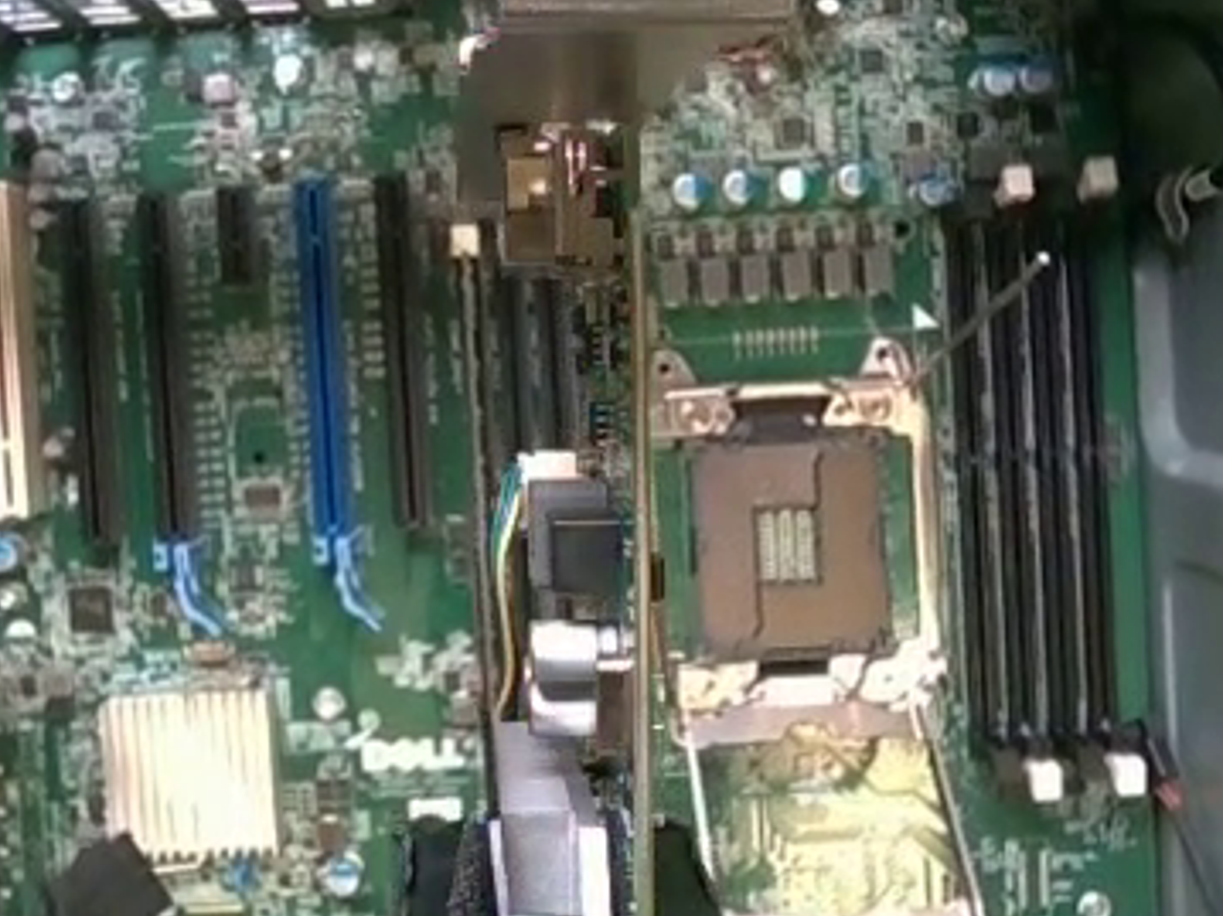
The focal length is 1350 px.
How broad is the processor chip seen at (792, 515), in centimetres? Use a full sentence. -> Width-wise, the processor chip seen at (792, 515) comes in at 5 cm.
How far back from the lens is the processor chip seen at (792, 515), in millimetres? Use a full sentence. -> From where the picture was taken, the processor chip seen at (792, 515) is about 345 mm away.
